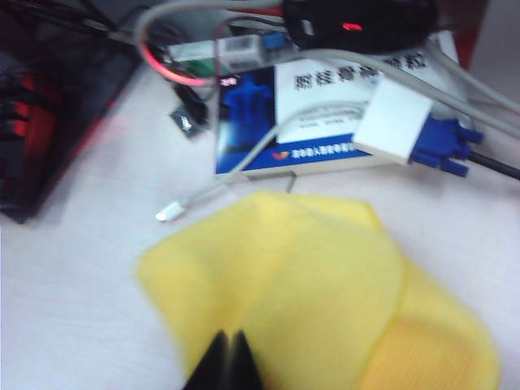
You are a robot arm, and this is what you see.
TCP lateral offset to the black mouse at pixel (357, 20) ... right 7.1cm
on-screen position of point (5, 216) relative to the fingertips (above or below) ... above
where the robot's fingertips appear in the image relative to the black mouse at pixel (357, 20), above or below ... below
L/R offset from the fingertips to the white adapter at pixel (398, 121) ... right 9.7cm
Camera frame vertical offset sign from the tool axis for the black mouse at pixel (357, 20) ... up
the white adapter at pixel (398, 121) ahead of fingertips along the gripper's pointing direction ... 18.4cm
